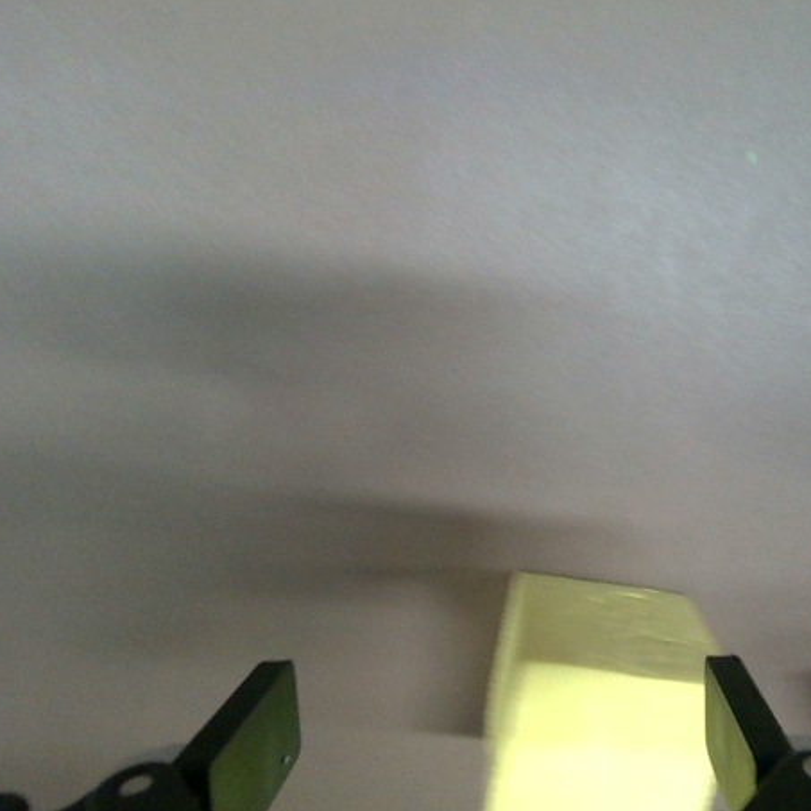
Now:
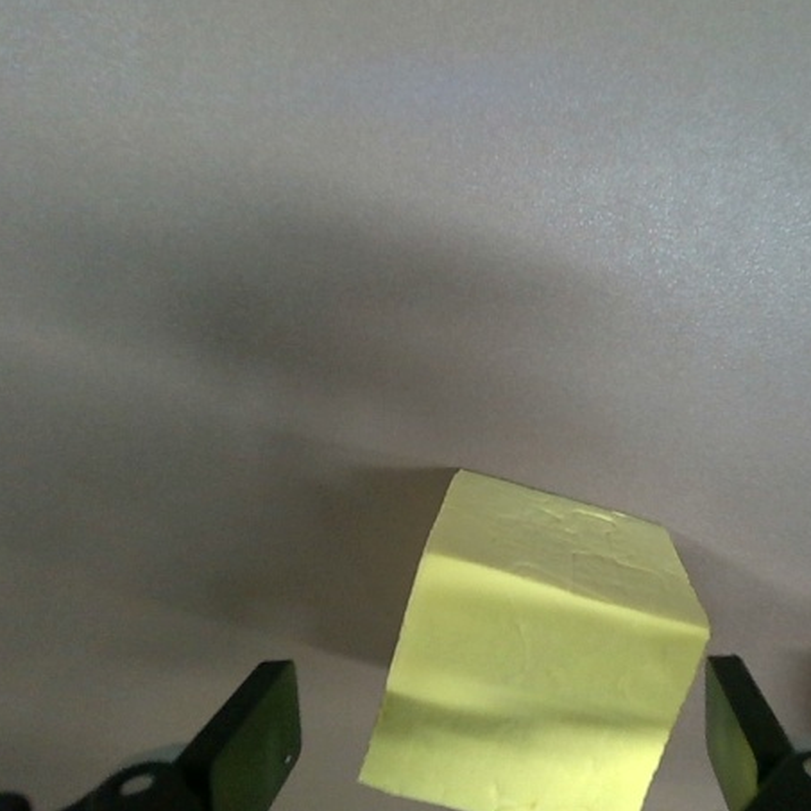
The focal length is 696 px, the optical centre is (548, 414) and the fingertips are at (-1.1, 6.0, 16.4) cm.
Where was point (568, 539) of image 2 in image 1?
[616, 624]
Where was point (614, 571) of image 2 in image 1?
[657, 648]
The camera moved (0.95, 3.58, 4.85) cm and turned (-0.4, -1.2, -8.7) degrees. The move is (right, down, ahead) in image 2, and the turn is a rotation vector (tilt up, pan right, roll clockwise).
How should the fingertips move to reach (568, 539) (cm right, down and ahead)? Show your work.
Same point in image 1: (616, 624)
Lens distortion: small
Without the rotation = (616, 624) rotated by (0.4, 1.2, 8.7) degrees = (598, 628)
Shift in y = 628 - 539 = 89 px
Pixels from centre = 628 - 414 = 214 px
Depth = (focal length * move down - pixels from centre * move ahead) / shift = (696 * 3.58 - 214 * 4.85) / 89 = (2491.68 - 1037.9) / 89 = 1453.78 / 89 = 16.3 cm
Right of the camera = (x - centre x) * depth / focal length = (568 - 548) * 16.3 / 696 = 0.5 cm
Down from the camera = (y - centre y) * depth / focal length = (539 - 414) * 16.3 / 696 = 2.9 cm
Offset = (right, down, depth) - fingertips = (0.5, 2.9, 16.3) - (-1.1, 6.0, 16.4) = (1.6, -3.1, -0.1) cm
Would the fingertips close on that exact spot? no
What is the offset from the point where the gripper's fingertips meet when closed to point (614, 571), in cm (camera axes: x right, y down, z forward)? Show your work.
Same point in image 1: (657, 648)
Lens distortion: small
Without the rotation = (657, 648) rotated by (0.4, 1.2, 8.7) degrees = (635, 658)
Shift in y = 658 - 571 = 87 px
Pixels from centre = 658 - 414 = 244 px
Depth = (focal length * move down - pixels from centre * move ahead) / shift = (696 * 3.58 - 244 * 4.85) / 87 = (2491.68 - 1183.4) / 87 = 1308.28 / 87 = 15.0 cm
Right of the camera = (x - centre x) * depth / focal length = (614 - 548) * 15.0 / 696 = 1.4 cm
Down from the camera = (y - centre y) * depth / focal length = (571 - 414) * 15.0 / 696 = 3.4 cm
Offset = (right, down, depth) - fingertips = (1.4, 3.4, 15.0) - (-1.1, 6.0, 16.4) = (2.5, -2.6, -1.4) cm
Would the fingertips close on that exact spot? no
